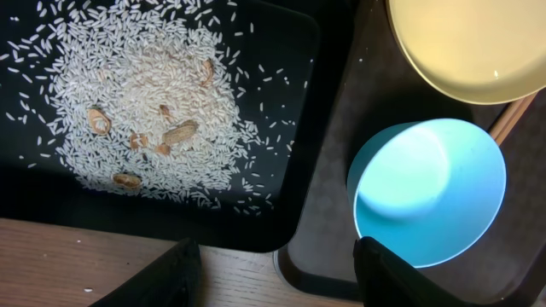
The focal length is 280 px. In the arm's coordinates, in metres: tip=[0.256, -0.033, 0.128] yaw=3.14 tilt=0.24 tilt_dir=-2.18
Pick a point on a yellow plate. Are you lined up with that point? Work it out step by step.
Yellow plate: at (473, 41)
Where the gripper would land: (250, 153)
Offset right in the picture ≈ 0.179 m
Offset up in the picture ≈ 0.089 m
Picture right, in the arm's axes = (cos(yaw), sin(yaw)) = (cos(3.14), sin(3.14)) = (-1.000, 0.002)
Picture up, in the arm's axes = (-sin(yaw), cos(yaw)) = (-0.002, -1.000)
Move = offset right × picture right + offset up × picture up = 0.179 × (-1.000, 0.002) + 0.089 × (-0.002, -1.000) = (-0.179, -0.089) m
Target = tip + move = (0.256, -0.033) + (-0.179, -0.089) = (0.077, -0.122) m
Length of the move = √((-0.179)² + (-0.089)²) = 0.200 m
Lined up (within 0.02 m)? 0.200 ≥ 0.02, so no
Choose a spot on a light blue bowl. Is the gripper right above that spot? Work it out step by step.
Light blue bowl: at (427, 178)
Where the gripper would land: (250, 153)
Offset right in the picture ≈ 0.158 m
Offset up in the picture ≈ -0.027 m
Picture right, in the arm's axes = (cos(yaw), sin(yaw)) = (cos(3.14), sin(3.14)) = (-1.000, 0.002)
Picture up, in the arm's axes = (-sin(yaw), cos(yaw)) = (-0.002, -1.000)
Move = offset right × picture right + offset up × picture up = 0.158 × (-1.000, 0.002) + (-0.027) × (-0.002, -1.000) = (-0.158, 0.027) m
Target = tip + move = (0.256, -0.033) + (-0.158, 0.027) = (0.098, -0.006) m
Length of the move = √((-0.158)² + 0.027²) = 0.160 m
Lined up (within 0.02 m)? 0.160 ≥ 0.02, so no
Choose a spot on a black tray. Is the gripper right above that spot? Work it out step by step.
Black tray: at (304, 26)
Where the gripper would land: (250, 153)
Offset right in the picture ≈ 0.040 m
Offset up in the picture ≈ 0.095 m
Picture right, in the arm's axes = (cos(yaw), sin(yaw)) = (cos(3.14), sin(3.14)) = (-1.000, 0.002)
Picture up, in the arm's axes = (-sin(yaw), cos(yaw)) = (-0.002, -1.000)
Move = offset right × picture right + offset up × picture up = 0.040 × (-1.000, 0.002) + 0.095 × (-0.002, -1.000) = (-0.040, -0.095) m
Target = tip + move = (0.256, -0.033) + (-0.040, -0.095) = (0.216, -0.128) m
Length of the move = √((-0.040)² + (-0.095)²) = 0.103 m
Lined up (within 0.02 m)? 0.103 ≥ 0.02, so no
